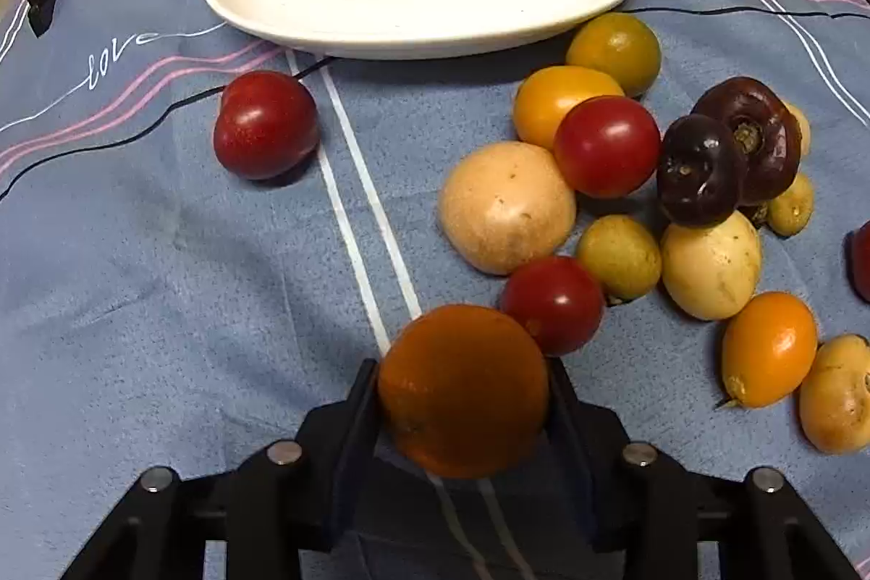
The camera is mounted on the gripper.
**Question:** What is the distance between the camera and the orange at <462, 376> in cm? Just the number.
**Answer:** 9.7

**Question:** Does the orange at <462, 376> fit in 7.5 cm of space side to side? (Y/N)
**Answer:** Y.

